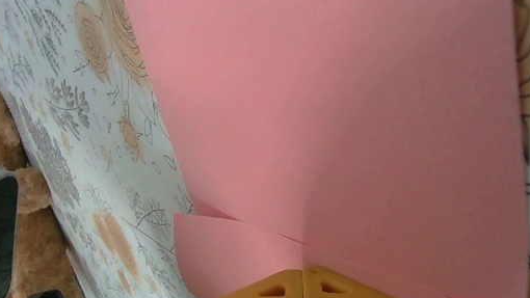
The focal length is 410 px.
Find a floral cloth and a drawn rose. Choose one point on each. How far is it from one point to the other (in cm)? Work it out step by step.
Floral cloth: at (51, 27), depth ≈ 18.9 cm
Drawn rose: at (88, 29), depth ≈ 14.9 cm
Gap in the image plane ≈ 4.0 cm
Depth gap = 18.9 - 14.9 = 4.0 cm
Straight-line distance = √(gap in the image plane² + depth gap²) = √(4.0² + 4.0²) = 5.7 cm
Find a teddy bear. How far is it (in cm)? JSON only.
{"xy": [43, 266], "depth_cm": 45.3}
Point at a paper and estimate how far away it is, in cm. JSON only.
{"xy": [326, 39], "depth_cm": 6.5}
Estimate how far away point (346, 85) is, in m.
0.065
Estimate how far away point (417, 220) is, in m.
0.064
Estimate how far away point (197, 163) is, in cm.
11.7
